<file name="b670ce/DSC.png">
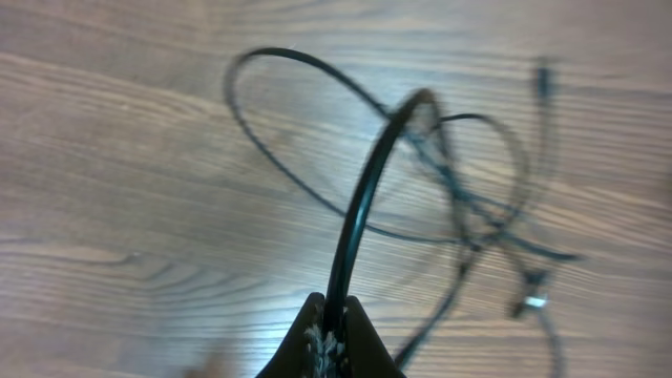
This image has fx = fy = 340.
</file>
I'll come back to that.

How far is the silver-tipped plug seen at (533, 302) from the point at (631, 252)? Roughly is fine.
roughly 0.13 m
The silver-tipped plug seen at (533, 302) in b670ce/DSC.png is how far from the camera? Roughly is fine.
roughly 0.38 m
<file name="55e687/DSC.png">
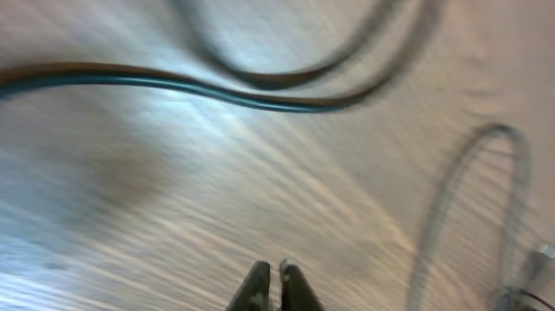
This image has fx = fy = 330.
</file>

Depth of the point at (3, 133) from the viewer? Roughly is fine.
roughly 0.11 m
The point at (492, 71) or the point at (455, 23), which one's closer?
the point at (455, 23)
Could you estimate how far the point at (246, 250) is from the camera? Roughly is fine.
roughly 0.18 m
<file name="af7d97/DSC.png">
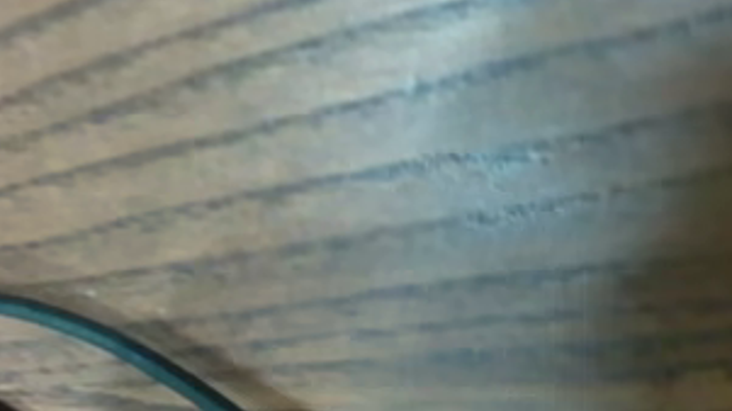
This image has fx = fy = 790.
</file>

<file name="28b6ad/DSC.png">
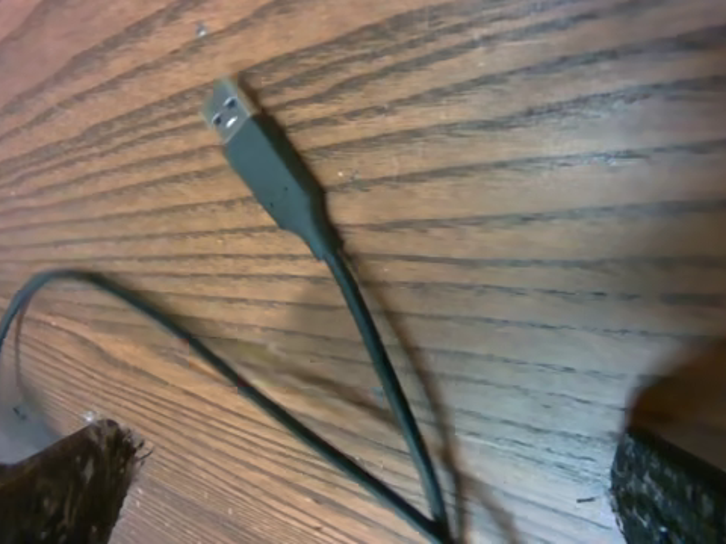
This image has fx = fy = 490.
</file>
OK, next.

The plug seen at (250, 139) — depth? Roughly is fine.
roughly 0.12 m
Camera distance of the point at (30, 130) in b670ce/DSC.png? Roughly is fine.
roughly 0.30 m
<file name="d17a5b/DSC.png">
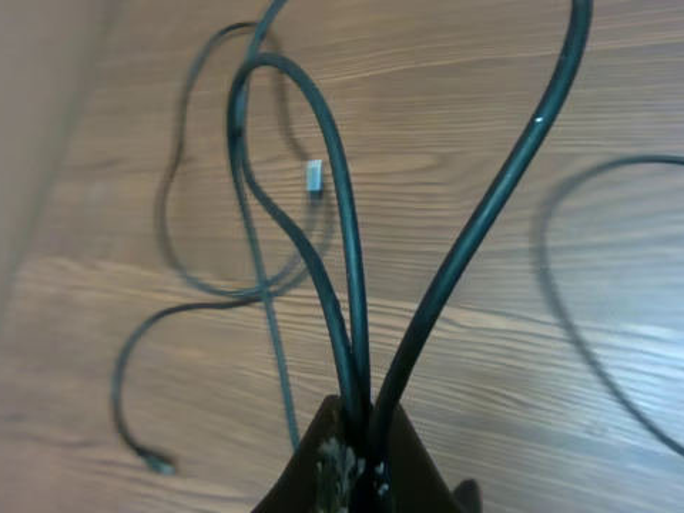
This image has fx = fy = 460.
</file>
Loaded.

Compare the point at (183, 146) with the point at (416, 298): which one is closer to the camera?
the point at (416, 298)
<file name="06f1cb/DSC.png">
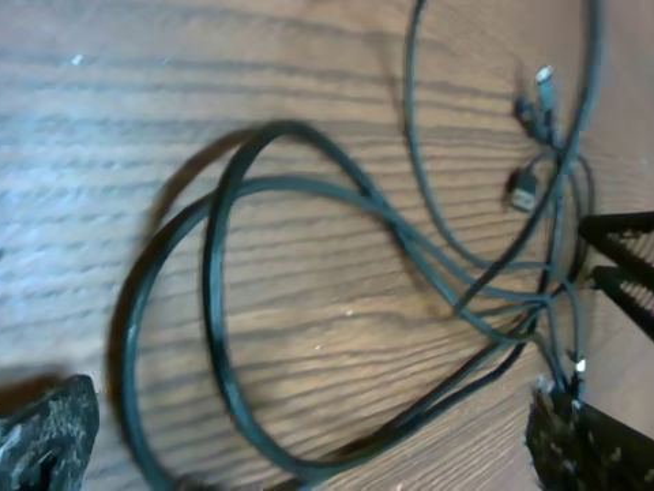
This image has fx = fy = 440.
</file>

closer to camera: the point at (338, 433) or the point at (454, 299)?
the point at (338, 433)
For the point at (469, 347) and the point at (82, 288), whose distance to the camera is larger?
the point at (469, 347)
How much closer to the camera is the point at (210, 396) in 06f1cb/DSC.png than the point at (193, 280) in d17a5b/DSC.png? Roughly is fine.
0.31 m
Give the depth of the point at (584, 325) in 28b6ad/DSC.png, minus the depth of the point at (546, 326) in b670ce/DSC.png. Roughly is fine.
-0.29 m
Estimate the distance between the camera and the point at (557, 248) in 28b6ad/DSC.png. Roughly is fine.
roughly 0.09 m
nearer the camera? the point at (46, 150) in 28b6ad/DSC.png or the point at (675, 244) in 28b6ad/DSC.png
the point at (675, 244) in 28b6ad/DSC.png
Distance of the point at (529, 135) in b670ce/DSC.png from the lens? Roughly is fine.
roughly 0.35 m
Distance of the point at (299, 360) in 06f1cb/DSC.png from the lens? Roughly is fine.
roughly 0.15 m
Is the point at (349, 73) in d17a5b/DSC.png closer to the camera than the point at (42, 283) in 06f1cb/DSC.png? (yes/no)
no
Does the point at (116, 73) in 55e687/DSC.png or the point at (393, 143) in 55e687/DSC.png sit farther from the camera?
the point at (393, 143) in 55e687/DSC.png
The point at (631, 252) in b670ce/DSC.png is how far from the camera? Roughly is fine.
roughly 0.38 m
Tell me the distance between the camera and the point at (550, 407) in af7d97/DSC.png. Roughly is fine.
roughly 0.10 m
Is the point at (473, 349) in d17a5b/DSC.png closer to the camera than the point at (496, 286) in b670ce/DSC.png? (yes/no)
yes
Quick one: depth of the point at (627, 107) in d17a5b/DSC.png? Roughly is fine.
roughly 0.32 m
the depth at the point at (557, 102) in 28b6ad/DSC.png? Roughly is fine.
roughly 0.09 m
